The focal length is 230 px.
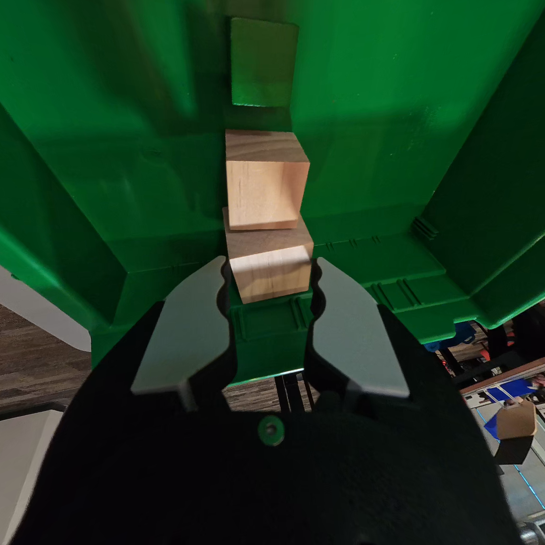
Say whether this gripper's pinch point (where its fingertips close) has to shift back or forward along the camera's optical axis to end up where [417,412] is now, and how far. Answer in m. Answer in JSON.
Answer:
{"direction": "back", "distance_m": 0.087}

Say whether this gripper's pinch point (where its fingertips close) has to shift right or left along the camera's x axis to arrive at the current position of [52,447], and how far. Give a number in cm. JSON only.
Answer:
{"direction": "left", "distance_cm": 4.8}

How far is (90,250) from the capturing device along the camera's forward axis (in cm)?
14.9

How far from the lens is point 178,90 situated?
0.11 metres

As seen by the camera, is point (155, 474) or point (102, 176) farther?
point (102, 176)

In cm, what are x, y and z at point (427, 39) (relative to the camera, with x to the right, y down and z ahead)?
(7.8, -11.7, 11.5)

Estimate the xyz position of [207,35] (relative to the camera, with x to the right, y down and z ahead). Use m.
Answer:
(-0.028, -0.102, 0.098)

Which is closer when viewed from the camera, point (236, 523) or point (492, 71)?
point (236, 523)

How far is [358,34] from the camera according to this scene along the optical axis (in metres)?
0.11

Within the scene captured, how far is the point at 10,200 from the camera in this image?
101 mm

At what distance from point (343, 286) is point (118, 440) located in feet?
0.30

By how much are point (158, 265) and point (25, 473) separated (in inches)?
111.77

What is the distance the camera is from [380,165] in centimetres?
16.3

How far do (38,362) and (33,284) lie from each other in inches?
83.49

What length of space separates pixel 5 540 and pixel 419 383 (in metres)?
2.96

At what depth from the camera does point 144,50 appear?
0.10 meters

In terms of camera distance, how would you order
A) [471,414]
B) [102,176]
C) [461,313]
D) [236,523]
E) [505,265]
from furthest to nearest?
[461,313] > [505,265] > [102,176] > [471,414] > [236,523]

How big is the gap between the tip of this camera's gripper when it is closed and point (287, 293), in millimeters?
25

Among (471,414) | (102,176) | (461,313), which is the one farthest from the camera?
(461,313)

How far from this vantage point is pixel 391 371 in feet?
0.22

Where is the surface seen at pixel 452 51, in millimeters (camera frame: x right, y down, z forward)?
(95, -116, 120)

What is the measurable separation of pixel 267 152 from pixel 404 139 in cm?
10.4

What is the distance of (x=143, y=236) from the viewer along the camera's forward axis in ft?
0.55

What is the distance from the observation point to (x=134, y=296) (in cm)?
17.8

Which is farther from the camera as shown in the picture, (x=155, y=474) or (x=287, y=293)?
(x=287, y=293)

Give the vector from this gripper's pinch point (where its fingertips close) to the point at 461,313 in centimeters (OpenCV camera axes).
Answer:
(14.5, 3.8, 2.9)

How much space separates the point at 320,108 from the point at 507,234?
0.475ft
